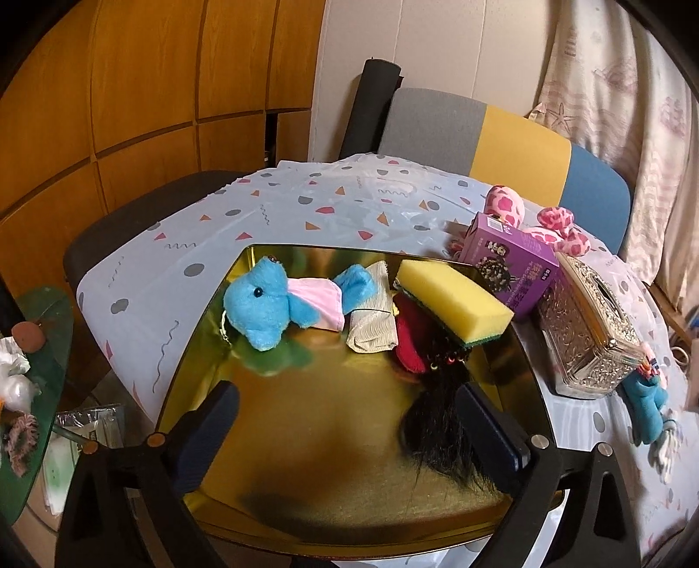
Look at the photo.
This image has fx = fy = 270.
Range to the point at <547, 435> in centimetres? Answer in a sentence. It's roughly 14.5 cm from the lens.
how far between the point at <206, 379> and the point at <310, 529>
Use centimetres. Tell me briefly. About 14.9 cm apart.
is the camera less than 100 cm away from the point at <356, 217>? Yes.
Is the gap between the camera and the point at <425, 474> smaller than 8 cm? No.
